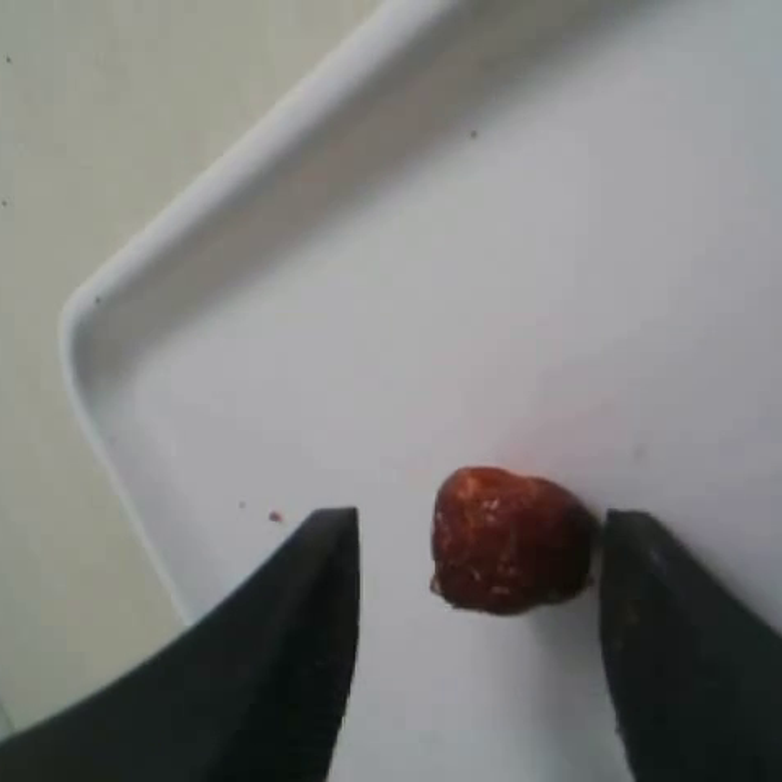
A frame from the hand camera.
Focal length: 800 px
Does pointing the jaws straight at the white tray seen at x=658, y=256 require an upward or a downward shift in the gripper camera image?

up

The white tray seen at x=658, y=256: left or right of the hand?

right

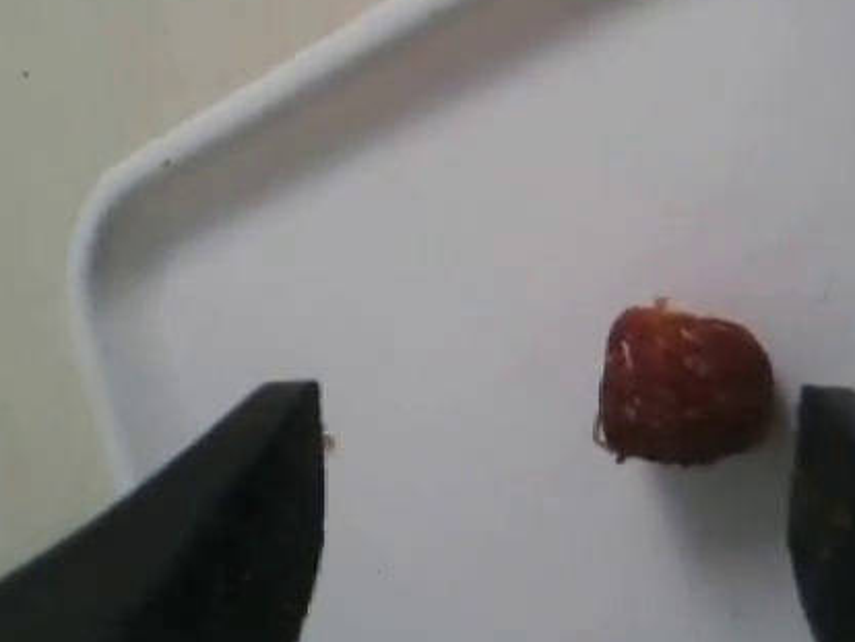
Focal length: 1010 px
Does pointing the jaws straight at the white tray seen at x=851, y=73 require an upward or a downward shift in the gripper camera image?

up

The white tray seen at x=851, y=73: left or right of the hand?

right

